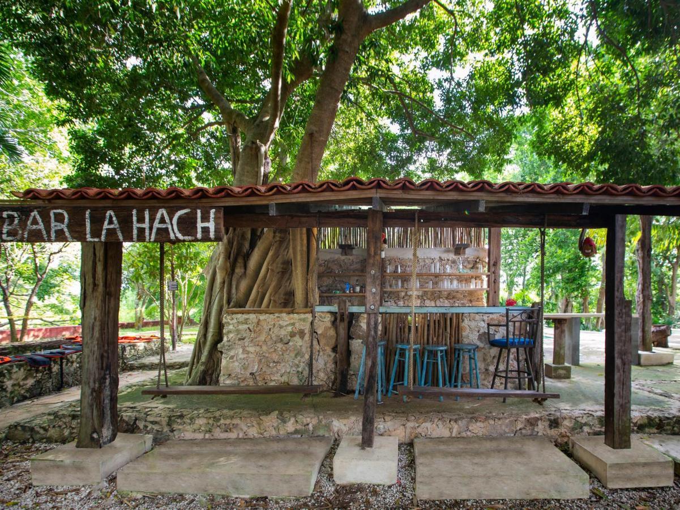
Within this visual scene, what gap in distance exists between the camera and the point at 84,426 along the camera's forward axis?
4.11 m

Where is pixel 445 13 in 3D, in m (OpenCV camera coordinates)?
(2.37, -5.42, 9.43)

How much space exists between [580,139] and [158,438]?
30.8 feet

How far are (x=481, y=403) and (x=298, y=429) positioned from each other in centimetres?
225

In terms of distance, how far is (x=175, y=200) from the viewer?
12.4 ft

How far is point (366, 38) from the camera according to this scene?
7695 mm

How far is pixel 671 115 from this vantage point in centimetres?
740

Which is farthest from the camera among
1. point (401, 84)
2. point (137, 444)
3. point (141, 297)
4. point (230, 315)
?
point (141, 297)

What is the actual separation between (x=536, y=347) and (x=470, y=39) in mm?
6942

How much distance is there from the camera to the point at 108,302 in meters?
4.20

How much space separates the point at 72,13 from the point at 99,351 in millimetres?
4842

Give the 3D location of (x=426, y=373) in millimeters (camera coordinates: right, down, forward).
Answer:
(1198, 1633, 5793)

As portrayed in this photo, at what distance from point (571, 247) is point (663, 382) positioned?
11.7 m

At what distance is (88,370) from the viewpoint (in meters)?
4.12

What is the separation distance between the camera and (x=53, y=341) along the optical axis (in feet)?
29.5

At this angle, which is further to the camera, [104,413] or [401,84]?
[401,84]

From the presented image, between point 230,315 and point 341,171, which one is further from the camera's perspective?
point 341,171

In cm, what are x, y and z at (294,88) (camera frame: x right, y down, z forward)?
(-82, -303, 760)

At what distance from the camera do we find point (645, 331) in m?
8.30

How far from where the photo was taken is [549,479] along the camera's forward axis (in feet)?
11.8

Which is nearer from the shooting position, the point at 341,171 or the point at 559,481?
the point at 559,481

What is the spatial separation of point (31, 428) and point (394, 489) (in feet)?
14.0

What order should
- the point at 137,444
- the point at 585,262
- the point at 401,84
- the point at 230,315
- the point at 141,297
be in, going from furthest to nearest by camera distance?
1. the point at 141,297
2. the point at 585,262
3. the point at 401,84
4. the point at 230,315
5. the point at 137,444
